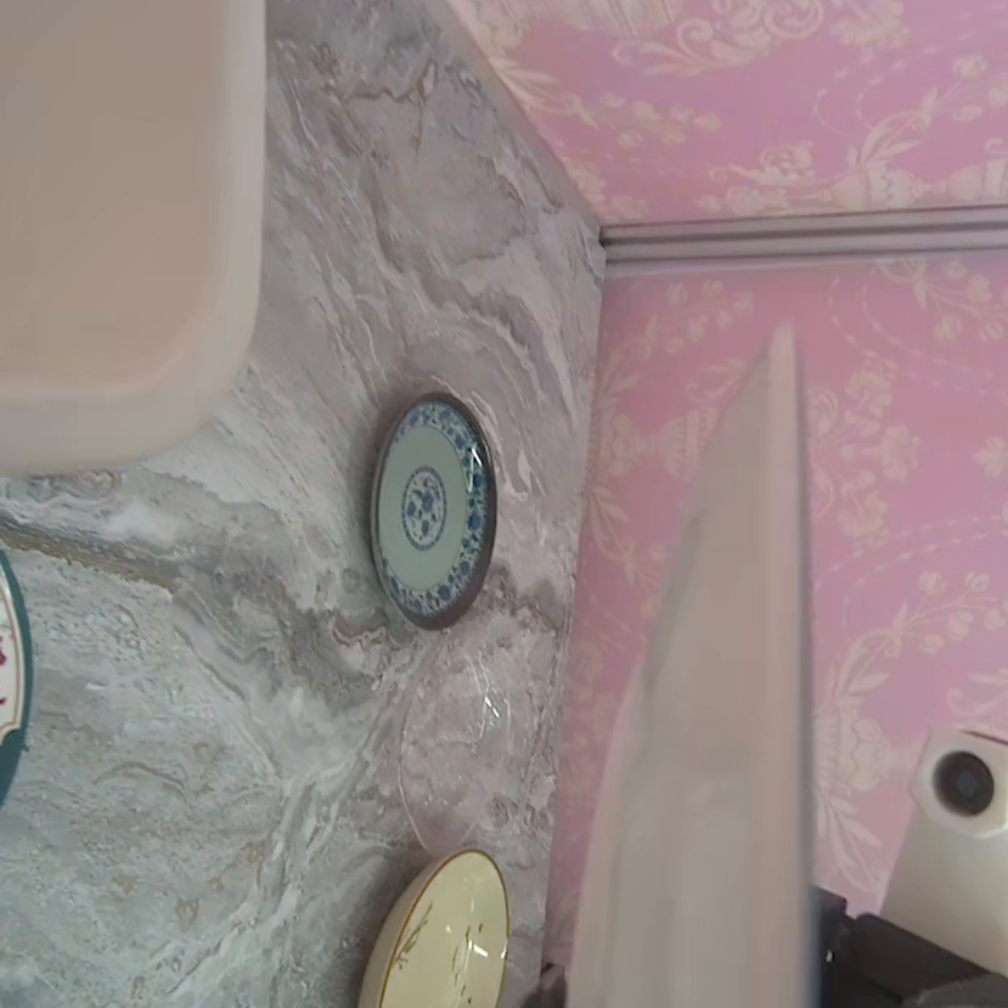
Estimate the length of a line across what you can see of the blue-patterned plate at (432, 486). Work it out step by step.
Actual size ≈ 14.9 cm
Edge pixels: (422, 625), (445, 396)
Apparent size = sqrt((445 - 422)^2 + (625 - 396)^2) = 230 px
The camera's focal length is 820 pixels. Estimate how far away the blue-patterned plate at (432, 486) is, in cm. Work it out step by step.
Depth = focal length * actual size / apparent size = 820 * 14.9 / 230 = 53.1 cm
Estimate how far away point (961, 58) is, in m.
0.592
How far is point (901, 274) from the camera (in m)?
0.820
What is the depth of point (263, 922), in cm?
44.7
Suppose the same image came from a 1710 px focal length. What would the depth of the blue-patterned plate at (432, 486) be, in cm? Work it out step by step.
Depth = focal length * actual size / apparent size = 1710 * 14.9 / 230 = 110.8 cm
